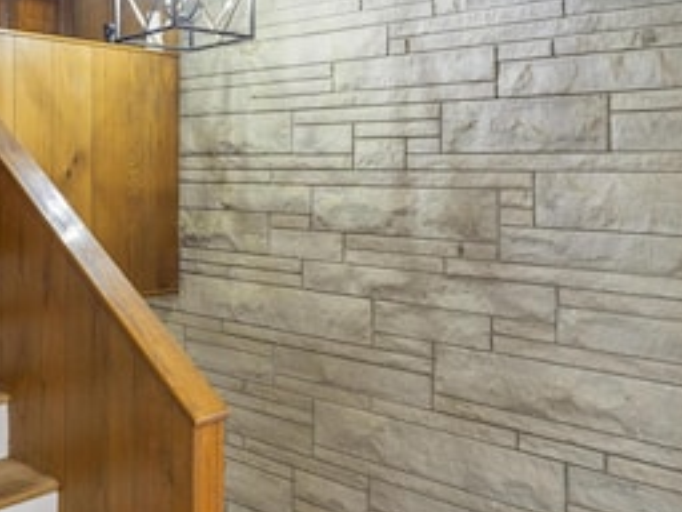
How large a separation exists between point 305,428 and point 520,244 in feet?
4.28

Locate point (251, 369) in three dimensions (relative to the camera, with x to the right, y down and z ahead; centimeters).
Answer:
(-44, 51, 384)

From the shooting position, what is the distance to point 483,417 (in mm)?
3229

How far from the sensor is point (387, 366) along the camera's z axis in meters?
3.43

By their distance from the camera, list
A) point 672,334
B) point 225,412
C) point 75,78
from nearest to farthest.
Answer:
point 225,412, point 672,334, point 75,78

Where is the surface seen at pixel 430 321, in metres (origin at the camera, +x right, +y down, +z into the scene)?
(0.32, 0.23, 3.29)

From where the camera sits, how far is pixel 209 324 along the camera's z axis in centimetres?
396

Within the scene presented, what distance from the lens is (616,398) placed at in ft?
9.70

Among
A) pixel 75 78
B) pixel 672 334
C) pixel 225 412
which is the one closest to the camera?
pixel 225 412

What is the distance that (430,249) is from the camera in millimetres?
3246

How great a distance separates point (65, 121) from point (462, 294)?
1794mm

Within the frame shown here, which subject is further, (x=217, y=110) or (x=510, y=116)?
(x=217, y=110)

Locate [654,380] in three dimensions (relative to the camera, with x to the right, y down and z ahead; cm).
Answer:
(97, 37, 289)

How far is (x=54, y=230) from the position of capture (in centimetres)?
205

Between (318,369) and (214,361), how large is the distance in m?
0.62

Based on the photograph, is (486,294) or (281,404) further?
(281,404)

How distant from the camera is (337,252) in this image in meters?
3.49

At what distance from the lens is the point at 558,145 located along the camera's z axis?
2.95 m

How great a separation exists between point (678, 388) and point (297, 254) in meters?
1.50

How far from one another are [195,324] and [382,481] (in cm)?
115

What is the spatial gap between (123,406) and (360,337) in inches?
64.9

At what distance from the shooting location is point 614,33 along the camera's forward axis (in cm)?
283

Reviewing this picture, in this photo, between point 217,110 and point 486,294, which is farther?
point 217,110
